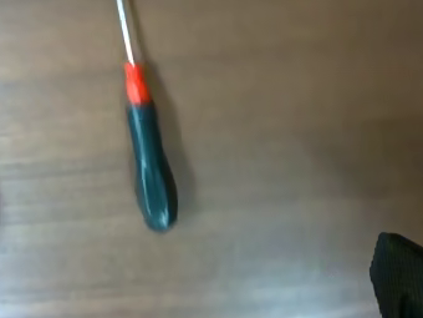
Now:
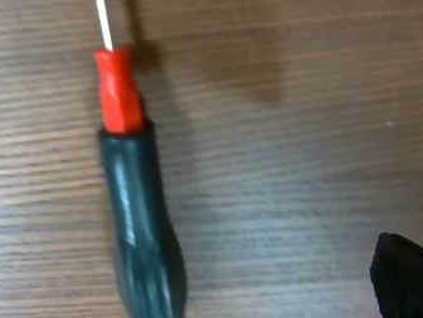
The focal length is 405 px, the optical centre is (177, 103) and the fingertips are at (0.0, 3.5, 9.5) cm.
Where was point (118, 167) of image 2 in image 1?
[136, 120]
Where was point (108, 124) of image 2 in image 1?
[131, 98]
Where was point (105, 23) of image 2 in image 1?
[129, 49]
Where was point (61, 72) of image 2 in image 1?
[104, 80]
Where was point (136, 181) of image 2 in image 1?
[146, 130]
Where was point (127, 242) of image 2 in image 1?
[142, 167]
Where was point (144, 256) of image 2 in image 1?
[152, 175]
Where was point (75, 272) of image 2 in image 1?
[111, 199]
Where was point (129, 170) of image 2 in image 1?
[142, 123]
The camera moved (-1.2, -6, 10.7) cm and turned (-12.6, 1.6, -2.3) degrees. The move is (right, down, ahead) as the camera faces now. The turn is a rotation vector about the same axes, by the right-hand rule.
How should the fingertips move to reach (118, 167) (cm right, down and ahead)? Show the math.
Same point in image 1: (136, 120)
Lens distortion: small
Without the rotation = (136, 120) rotated by (12.6, -1.6, 2.3) degrees = (125, 28)
Shift in y = 28 - 167 = -139 px
Pixels from centre = 28 - 103 = -75 px
Depth = (focal length * move down - pixels from centre * move ahead) / shift = (405 * (-6) - (-75) * 10.7) / (-139) = (-2430 - (-802.5)) / (-139) = -1627.5 / (-139) = 11.7 cm
Right of the camera = (x - centre x) * depth / focal length = (118 - 177) * 11.7 / 405 = -1.7 cm
Down from the camera = (y - centre y) * depth / focal length = (167 - 103) * 11.7 / 405 = 1.8 cm
From the fingertips = (right, down, depth) - fingertips = (-1.7, 1.8, 11.7) - (0.0, 3.5, 9.5) = (-1.7, -1.7, 2.2) cm
Would closing now pinch that exact spot? no
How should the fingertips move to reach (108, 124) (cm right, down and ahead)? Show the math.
Same point in image 1: (131, 98)
Lens distortion: small
Without the rotation = (131, 98) rotated by (12.6, -1.6, 2.3) degrees = (120, 5)
Shift in y = 5 - 124 = -119 px
Pixels from centre = 5 - 103 = -98 px
Depth = (focal length * move down - pixels from centre * move ahead) / shift = (405 * (-6) - (-98) * 10.7) / (-119) = (-2430 - (-1048.6)) / (-119) = -1381.4 / (-119) = 11.6 cm
Right of the camera = (x - centre x) * depth / focal length = (108 - 177) * 11.6 / 405 = -2.0 cm
Down from the camera = (y - centre y) * depth / focal length = (124 - 103) * 11.6 / 405 = 0.6 cm
From the fingertips = (right, down, depth) - fingertips = (-2.0, 0.6, 11.6) - (0.0, 3.5, 9.5) = (-2.0, -2.9, 2.1) cm
Would closing now pinch that exact spot? no
